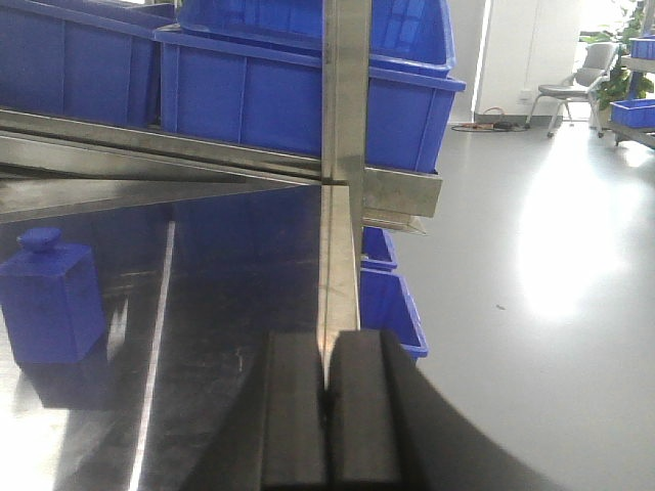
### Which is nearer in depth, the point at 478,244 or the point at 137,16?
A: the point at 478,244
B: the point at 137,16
B

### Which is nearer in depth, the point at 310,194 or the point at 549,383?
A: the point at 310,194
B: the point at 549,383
A

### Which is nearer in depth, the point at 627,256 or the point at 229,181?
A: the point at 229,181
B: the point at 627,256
A

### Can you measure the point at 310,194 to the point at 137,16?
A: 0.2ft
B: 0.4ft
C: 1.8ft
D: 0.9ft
C

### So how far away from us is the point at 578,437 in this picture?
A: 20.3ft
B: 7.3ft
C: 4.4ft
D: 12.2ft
C

